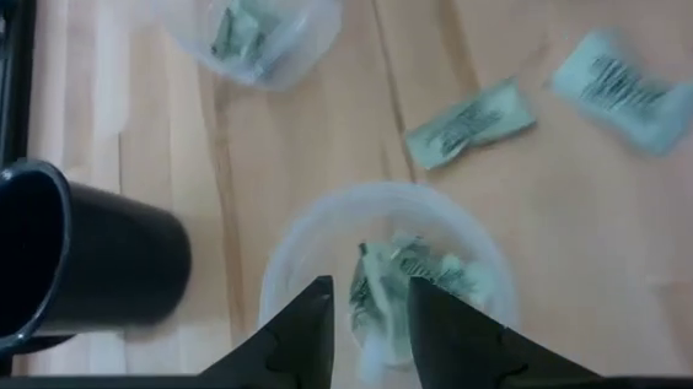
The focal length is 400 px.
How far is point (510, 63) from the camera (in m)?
0.208
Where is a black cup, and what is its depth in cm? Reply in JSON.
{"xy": [74, 259], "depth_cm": 19.3}
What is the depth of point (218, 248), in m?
0.264
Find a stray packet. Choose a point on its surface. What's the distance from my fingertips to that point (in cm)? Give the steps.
Where the fingertips would meet: pixel (371, 293), depth ≈ 11.0 cm
Stray packet: pixel (649, 106), depth ≈ 17.3 cm
Forward = object depth − fingertip depth = 17.3 − 11.0 = 6.3 cm
Right of the fingertips ≈ 12.8 cm
Down from the fingertips ≈ -7.1 cm
Distance = √(forward² + right² + down²) = √(6.3² + 12.8² + (-7.1)²) = 15.9 cm
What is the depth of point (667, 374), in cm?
15.8
